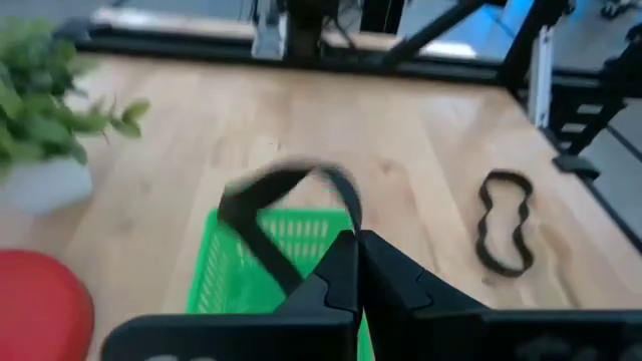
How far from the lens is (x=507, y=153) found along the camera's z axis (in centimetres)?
43.8

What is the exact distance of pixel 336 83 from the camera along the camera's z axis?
1.692 ft

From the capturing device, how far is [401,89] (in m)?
0.525

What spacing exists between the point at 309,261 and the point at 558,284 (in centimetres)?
23.6

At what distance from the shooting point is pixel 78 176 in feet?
0.953

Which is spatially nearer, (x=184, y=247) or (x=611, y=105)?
(x=184, y=247)

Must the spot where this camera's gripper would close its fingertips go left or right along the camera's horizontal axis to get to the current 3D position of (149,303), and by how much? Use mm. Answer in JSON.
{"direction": "left", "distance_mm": 146}

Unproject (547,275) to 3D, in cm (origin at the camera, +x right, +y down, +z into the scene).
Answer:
(21.4, 8.7, 30.8)

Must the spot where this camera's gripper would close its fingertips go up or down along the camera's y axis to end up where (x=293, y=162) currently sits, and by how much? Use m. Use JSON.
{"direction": "up", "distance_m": 0.044}

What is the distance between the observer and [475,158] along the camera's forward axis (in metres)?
0.422

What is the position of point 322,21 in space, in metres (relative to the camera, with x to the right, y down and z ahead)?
(-0.002, -0.255, 0.507)

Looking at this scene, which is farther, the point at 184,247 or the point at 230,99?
the point at 230,99

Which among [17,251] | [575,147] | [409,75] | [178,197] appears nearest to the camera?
[17,251]

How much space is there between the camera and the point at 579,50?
2.894m

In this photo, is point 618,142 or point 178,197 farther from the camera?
point 618,142

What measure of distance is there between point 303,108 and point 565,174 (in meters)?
0.358

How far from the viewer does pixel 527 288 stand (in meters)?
0.297

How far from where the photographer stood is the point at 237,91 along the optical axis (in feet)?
1.539

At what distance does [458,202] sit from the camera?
1.195ft

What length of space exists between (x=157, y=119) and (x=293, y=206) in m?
0.218

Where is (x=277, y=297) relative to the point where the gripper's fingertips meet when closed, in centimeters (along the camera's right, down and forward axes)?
(-4.8, 7.3, 15.4)

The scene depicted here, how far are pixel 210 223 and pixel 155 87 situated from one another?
309 mm

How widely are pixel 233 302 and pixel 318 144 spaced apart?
21.7cm

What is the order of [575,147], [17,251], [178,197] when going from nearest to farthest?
[17,251] < [178,197] < [575,147]

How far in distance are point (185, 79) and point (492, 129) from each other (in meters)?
0.457

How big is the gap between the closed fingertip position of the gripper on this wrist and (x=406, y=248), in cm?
22.0

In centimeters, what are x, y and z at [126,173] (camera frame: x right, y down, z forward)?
(-20.7, -1.1, 34.0)
